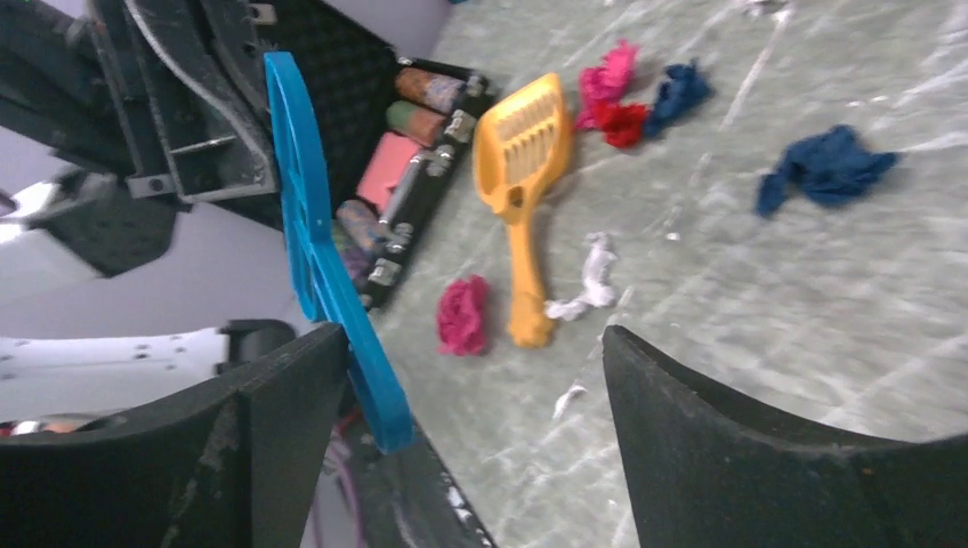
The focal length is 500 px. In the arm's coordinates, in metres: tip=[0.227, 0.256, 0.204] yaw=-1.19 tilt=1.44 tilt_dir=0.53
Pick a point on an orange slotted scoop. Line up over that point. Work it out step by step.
Orange slotted scoop: pixel (519, 160)
Where the gripper would land: (748, 425)
Error right in the image ≈ -0.145 m
Error up in the image ≈ 0.267 m
Image right, in the arm's axes = (cos(yaw), sin(yaw)) = (cos(-1.19), sin(-1.19)) = (0.372, -0.928)
Image up, in the arm's axes = (-sin(yaw), cos(yaw)) = (0.928, 0.372)
Move = error right × image right + error up × image up = -0.145 × (0.372, -0.928) + 0.267 × (0.928, 0.372) = (0.194, 0.234) m
Target = tip + move = (0.227, 0.256) + (0.194, 0.234) = (0.421, 0.490) m
Length of the move = √(0.194² + 0.234²) = 0.304 m
Lined up already (within 0.02 m)? 0.304 ≥ 0.02, so no
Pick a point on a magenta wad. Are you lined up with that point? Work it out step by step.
Magenta wad: pixel (462, 314)
Where the gripper would land: (748, 425)
Error right in the image ≈ -0.198 m
Error up in the image ≈ 0.117 m
Image right, in the arm's axes = (cos(yaw), sin(yaw)) = (cos(-1.19), sin(-1.19)) = (0.372, -0.928)
Image up, in the arm's axes = (-sin(yaw), cos(yaw)) = (0.928, 0.372)
Move = error right × image right + error up × image up = -0.198 × (0.372, -0.928) + 0.117 × (0.928, 0.372) = (0.035, 0.227) m
Target = tip + move = (0.227, 0.256) + (0.035, 0.227) = (0.262, 0.483) m
Length of the move = √(0.035² + 0.227²) = 0.230 m
Lined up (within 0.02 m)? 0.230 ≥ 0.02, so no
